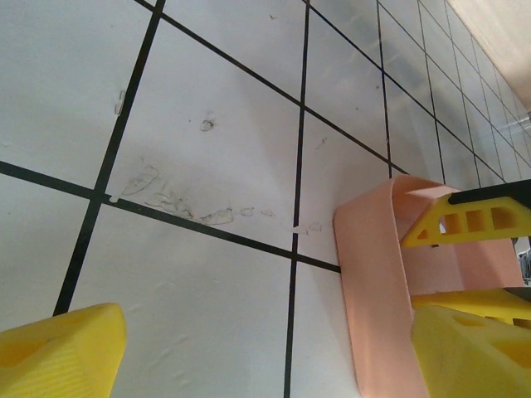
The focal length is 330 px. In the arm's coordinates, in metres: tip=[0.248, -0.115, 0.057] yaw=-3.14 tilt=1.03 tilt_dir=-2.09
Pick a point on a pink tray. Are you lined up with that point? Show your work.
Pink tray: pixel (382, 273)
Where the gripper would land if it went straight down: (188, 322)
Gap right in the image ≈ 0.088 m
Gap up in the image ≈ 0.025 m
Image right, in the arm's axes = (cos(yaw), sin(yaw)) = (cos(-3.14), sin(-3.14)) = (-1.000, -0.002)
Image up, in the arm's axes = (-sin(yaw), cos(yaw)) = (0.002, -1.000)
Move = gap right × image right + gap up × image up = 0.088 × (-1.000, -0.002) + 0.025 × (0.002, -1.000) = (-0.088, -0.025) m
New position = tip + move = (0.248, -0.115) + (-0.088, -0.025) = (0.160, -0.140) m
Length of the move = √((-0.088)² + (-0.025)²) = 0.091 m
Lined up (within 0.02 m)? 0.091 ≥ 0.02, so no
